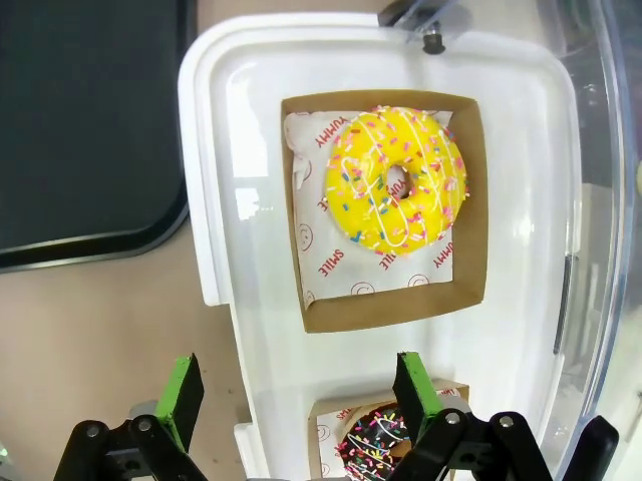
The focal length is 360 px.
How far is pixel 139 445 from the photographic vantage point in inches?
2.99

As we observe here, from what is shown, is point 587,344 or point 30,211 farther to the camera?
point 587,344

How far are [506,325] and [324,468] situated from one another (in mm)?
202

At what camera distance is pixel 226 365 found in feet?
0.84

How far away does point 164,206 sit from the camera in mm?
227

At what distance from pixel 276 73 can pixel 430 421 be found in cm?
21.4

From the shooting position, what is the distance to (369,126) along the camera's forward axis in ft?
0.66

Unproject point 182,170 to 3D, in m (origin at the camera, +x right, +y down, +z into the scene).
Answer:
(-0.092, -0.051, 0.224)

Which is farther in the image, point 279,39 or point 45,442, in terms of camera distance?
point 45,442

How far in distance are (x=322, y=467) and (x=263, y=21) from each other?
1.117ft

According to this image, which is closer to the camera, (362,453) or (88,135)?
(88,135)

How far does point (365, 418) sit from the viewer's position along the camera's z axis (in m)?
0.25

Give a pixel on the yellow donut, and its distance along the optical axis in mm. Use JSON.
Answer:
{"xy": [396, 180], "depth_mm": 247}

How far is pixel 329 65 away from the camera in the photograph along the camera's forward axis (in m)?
0.22

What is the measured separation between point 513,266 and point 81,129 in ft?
1.16

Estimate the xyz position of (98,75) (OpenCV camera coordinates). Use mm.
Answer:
(-157, -122, 201)

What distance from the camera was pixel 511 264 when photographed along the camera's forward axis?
0.28 metres

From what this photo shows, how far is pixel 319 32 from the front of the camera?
0.20 metres
